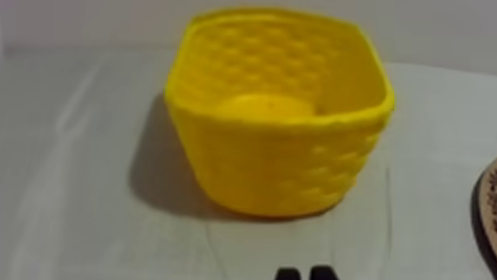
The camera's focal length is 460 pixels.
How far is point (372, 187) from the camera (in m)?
0.464
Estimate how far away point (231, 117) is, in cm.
32.1
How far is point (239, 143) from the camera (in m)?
0.336
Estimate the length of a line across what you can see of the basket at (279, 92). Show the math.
Physical size: about 17.2 cm
Edge pixels: (164, 93), (379, 132)
Size in the image = sqrt((379 - 164)^2 + (132 - 93)^2) = 219 px
